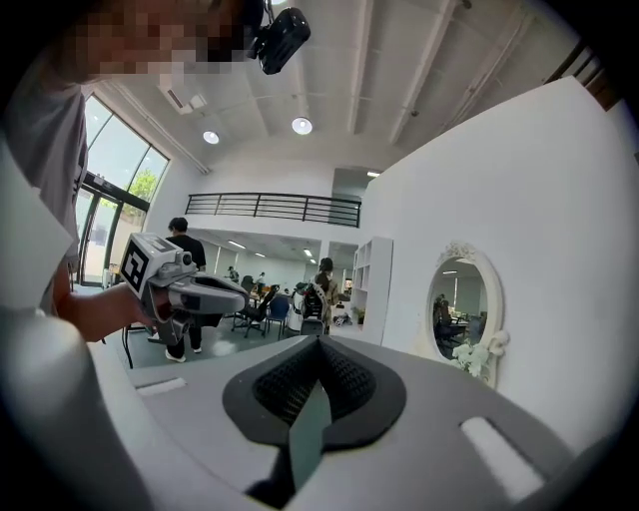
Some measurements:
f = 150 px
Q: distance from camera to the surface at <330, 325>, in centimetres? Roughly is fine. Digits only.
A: 185
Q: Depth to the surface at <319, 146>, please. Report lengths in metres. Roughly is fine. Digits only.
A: 4.58
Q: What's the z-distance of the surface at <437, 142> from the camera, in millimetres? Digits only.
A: 865
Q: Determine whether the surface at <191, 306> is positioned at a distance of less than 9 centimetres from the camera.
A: No
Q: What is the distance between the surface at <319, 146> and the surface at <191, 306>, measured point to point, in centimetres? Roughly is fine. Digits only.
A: 593
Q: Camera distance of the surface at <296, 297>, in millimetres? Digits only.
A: 3127
